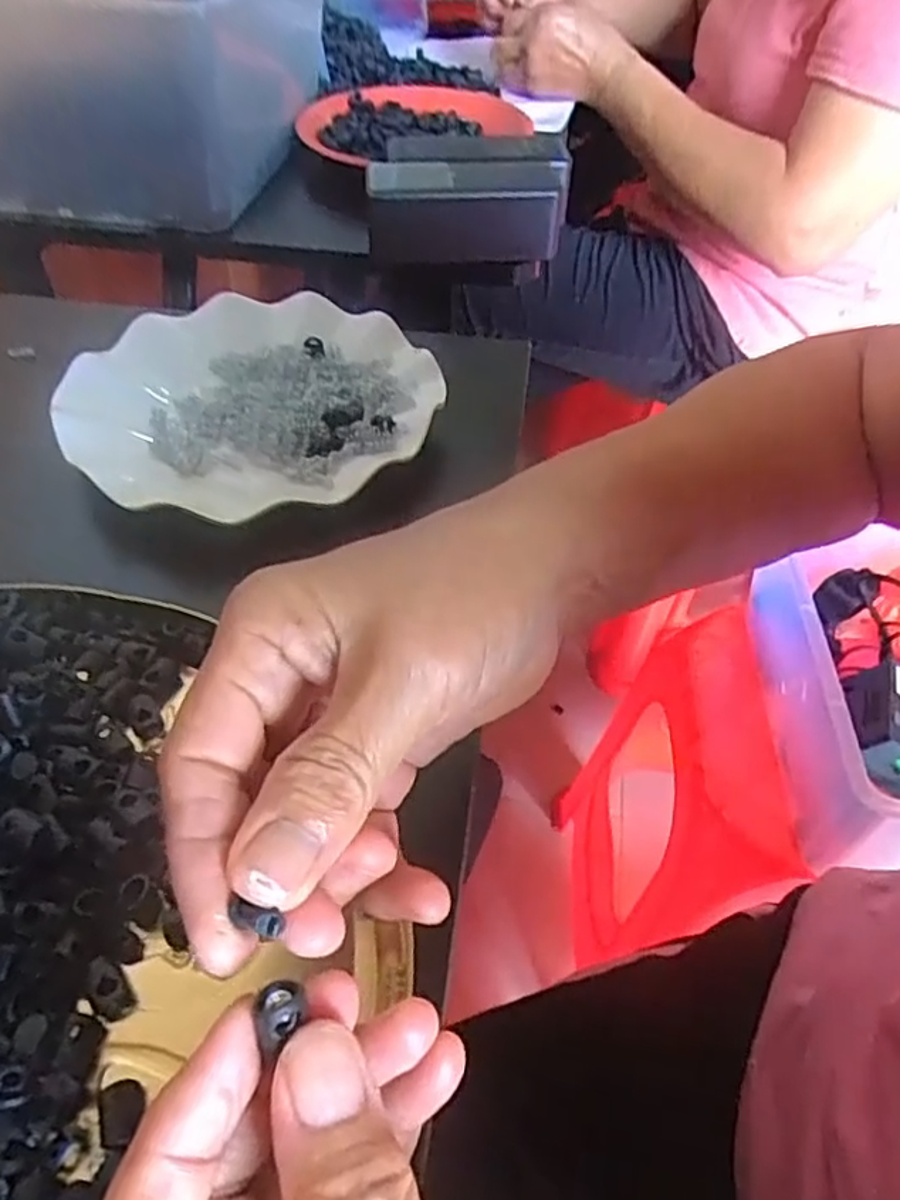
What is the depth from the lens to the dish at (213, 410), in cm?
41.8
